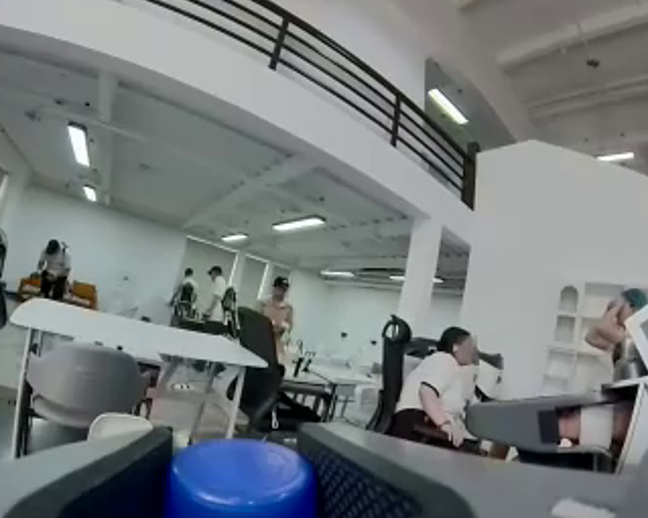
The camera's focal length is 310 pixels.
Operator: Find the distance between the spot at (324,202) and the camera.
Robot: Its depth is about 457.9 centimeters.
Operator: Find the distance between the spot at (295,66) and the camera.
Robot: Its depth is about 271.8 centimeters.
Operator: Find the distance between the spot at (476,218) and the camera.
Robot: Its depth is about 439.6 centimeters.
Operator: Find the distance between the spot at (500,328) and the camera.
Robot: Its depth is about 367.3 centimeters.
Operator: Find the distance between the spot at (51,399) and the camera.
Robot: Its depth is about 73.0 centimeters.
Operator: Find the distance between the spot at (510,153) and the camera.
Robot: Its depth is about 419.9 centimeters.
